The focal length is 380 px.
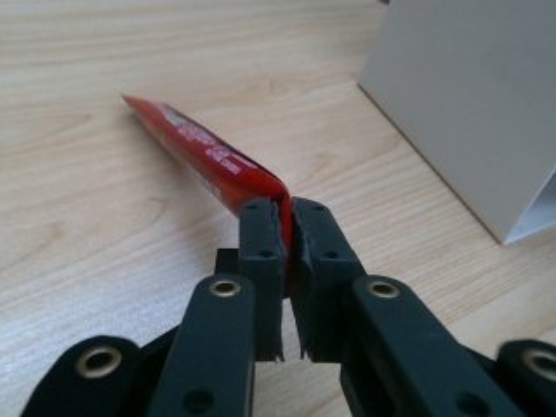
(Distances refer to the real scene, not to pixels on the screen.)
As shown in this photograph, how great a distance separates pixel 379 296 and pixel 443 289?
0.344ft

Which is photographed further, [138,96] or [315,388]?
[138,96]

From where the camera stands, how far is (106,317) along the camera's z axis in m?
0.125

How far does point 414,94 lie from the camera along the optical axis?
0.204 meters

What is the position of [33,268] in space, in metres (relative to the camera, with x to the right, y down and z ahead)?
(-0.089, 0.022, 0.129)

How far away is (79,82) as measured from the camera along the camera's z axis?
19.3 cm

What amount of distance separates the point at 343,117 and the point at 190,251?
0.122m

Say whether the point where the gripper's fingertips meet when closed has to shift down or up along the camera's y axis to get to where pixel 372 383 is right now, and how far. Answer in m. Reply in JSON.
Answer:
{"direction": "down", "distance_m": 0.024}

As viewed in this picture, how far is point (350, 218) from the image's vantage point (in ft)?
0.575

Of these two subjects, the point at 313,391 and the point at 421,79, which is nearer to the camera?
the point at 313,391

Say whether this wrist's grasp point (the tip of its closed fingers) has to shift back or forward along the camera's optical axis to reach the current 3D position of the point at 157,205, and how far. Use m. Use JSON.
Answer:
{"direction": "forward", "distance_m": 0.043}

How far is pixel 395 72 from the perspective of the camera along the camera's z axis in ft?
0.693

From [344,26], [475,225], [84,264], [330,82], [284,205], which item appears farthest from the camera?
[344,26]

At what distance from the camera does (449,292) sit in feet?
0.531

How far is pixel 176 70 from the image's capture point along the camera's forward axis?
0.215m

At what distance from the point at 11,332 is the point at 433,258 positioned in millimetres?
166

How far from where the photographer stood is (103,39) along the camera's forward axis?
0.220m

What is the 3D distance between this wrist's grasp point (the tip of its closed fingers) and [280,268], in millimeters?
36

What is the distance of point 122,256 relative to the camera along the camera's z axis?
0.459ft

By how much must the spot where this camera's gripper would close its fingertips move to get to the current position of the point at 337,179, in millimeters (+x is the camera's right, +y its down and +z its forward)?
(30, -22, 74)

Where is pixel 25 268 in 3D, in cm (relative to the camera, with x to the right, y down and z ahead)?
(-9.2, 2.2, 12.8)

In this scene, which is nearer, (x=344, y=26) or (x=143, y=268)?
(x=143, y=268)

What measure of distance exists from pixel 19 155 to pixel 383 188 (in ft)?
0.557

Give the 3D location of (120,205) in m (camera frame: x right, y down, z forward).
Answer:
(-0.066, -0.001, 0.153)

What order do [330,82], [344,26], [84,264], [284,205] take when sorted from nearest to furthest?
[284,205]
[84,264]
[330,82]
[344,26]

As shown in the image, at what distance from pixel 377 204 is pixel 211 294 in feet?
0.429

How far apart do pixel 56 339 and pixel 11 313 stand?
1.9 cm
